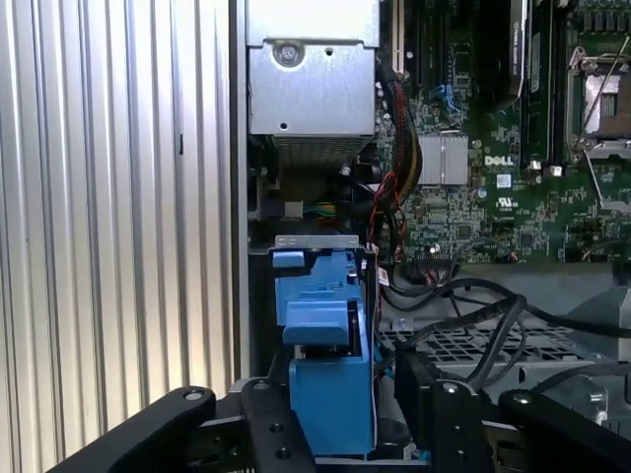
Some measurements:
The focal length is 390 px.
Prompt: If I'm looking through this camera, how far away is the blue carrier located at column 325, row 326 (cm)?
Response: 13.0 cm.

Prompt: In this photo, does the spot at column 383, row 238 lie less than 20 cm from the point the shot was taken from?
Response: Nope.

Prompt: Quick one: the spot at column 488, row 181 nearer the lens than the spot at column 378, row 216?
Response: Nope.

